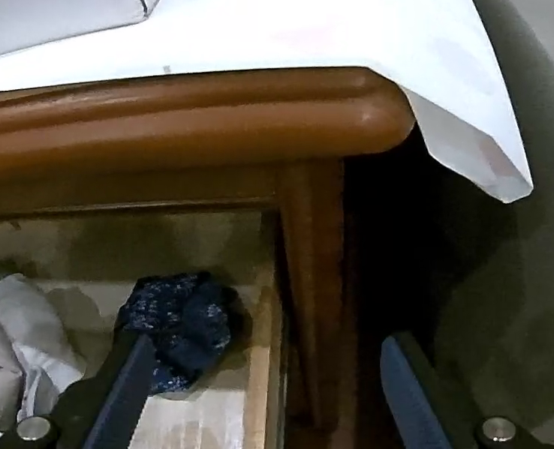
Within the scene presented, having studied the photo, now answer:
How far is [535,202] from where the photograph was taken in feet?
0.65

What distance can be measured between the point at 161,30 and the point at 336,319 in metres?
0.20

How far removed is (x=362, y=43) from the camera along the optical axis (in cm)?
12.6

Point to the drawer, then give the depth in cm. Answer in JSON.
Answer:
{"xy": [265, 370], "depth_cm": 22.9}

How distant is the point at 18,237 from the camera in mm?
397

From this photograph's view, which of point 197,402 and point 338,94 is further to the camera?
point 197,402

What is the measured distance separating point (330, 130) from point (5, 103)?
0.11 m

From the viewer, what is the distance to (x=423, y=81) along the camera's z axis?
0.422ft

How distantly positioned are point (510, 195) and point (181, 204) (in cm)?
14.3

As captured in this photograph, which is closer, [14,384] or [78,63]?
[78,63]

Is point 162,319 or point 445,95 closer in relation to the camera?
point 445,95

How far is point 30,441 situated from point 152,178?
14.1cm

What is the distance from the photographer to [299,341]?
0.32m

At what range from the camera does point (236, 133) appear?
133mm

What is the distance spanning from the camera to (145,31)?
0.494 ft

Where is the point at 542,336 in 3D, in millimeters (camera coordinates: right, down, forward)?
(124, 53, 187)

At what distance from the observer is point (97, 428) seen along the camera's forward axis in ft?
0.25

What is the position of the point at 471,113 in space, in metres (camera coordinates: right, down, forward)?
(0.062, -0.035, 0.135)
